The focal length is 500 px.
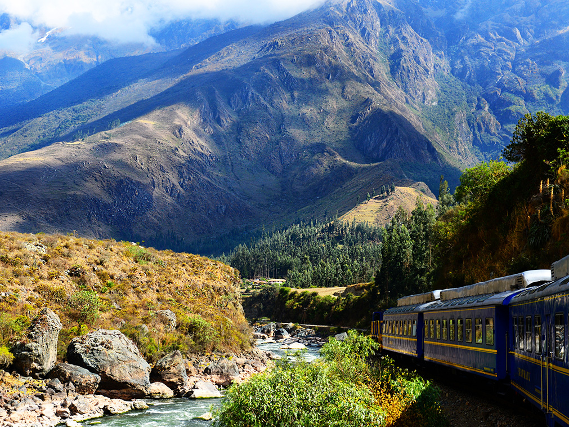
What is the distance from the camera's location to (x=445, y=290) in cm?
2744

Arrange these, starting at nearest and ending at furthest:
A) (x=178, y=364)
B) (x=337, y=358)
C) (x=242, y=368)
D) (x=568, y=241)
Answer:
(x=337, y=358) → (x=568, y=241) → (x=178, y=364) → (x=242, y=368)

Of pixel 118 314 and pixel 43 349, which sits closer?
pixel 43 349

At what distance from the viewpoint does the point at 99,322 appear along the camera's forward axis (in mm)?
41000

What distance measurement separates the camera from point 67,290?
138ft

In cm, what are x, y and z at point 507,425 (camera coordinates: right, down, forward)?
(716, 679, 1603)

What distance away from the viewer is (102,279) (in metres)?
48.0

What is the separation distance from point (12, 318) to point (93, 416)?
979 centimetres

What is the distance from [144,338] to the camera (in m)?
41.9

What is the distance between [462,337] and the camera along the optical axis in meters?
21.1

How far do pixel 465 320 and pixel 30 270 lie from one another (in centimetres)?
3583

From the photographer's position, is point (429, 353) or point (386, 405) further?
point (429, 353)

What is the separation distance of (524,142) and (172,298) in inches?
1459

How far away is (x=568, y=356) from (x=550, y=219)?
81.6 ft

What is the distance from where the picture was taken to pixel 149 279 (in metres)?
53.5

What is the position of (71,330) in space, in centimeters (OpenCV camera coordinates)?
(-1597, 878, 3734)

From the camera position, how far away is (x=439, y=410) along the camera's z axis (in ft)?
62.0

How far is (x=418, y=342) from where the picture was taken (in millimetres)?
28859

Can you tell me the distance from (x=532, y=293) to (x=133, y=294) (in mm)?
41397

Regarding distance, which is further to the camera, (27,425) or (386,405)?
(27,425)

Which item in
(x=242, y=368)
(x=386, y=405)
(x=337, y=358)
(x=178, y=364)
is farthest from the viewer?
(x=242, y=368)

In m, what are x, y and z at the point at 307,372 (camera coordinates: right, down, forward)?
(0.76, 5.36, 16.83)

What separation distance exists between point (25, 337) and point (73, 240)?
803 inches
